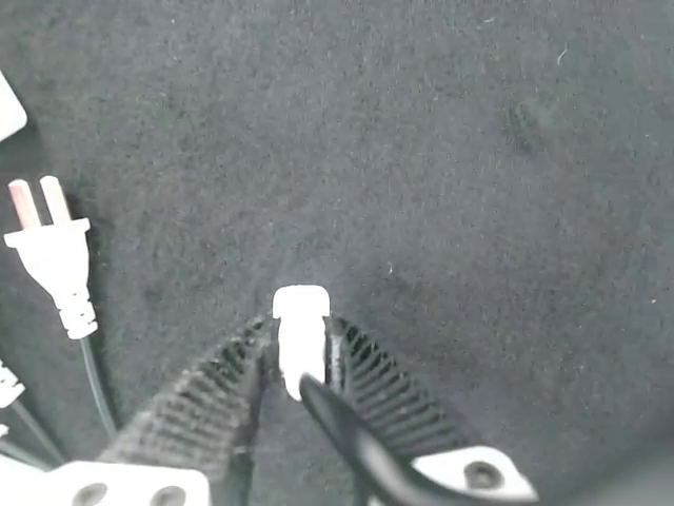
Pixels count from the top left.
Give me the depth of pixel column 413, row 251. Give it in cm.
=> Looks like 17.8 cm.
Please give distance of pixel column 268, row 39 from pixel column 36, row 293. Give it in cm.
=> It's about 12.0 cm.
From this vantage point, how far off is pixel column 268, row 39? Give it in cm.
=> About 17.0 cm from the camera.
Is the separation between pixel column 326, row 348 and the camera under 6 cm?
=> no
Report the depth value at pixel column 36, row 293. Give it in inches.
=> I'd estimate 6.6 in.
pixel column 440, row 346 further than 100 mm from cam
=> yes
